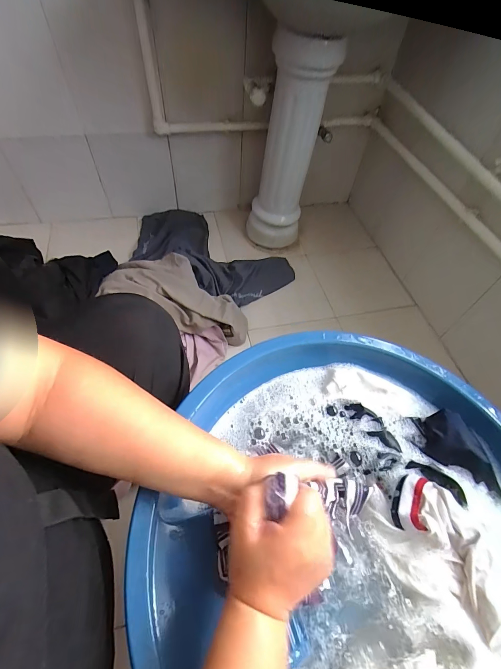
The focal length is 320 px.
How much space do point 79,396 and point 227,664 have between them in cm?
22.6

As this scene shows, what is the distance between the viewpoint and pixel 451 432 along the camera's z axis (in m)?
0.425

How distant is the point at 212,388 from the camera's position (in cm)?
41.5

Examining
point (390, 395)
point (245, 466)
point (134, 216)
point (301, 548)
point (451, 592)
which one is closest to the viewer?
point (301, 548)

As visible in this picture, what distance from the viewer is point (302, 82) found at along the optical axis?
0.784 meters

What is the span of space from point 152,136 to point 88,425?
1062 millimetres

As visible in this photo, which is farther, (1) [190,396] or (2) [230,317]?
(2) [230,317]

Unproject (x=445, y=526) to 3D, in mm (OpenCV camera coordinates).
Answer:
(224, 220, 368)

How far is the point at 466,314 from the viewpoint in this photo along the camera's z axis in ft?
2.996

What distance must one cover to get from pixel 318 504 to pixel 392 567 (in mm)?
195

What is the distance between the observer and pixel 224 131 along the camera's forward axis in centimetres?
104.8

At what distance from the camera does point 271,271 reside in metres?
1.109

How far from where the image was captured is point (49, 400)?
10.84 inches

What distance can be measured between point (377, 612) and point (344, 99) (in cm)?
131.4

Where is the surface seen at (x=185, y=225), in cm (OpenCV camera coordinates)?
(-24.3, -40.6, 119.5)

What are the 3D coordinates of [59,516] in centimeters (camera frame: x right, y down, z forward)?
(-16.8, 16.0, 28.2)

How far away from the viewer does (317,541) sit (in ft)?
0.828

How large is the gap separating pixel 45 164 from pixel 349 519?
4.358 feet

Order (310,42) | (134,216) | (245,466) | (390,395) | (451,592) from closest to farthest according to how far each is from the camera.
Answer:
(245,466), (451,592), (390,395), (310,42), (134,216)

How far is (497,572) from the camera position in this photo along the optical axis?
36.0 cm

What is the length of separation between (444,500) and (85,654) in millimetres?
389

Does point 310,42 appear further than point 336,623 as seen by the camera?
Yes

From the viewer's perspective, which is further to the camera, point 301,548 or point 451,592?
point 451,592
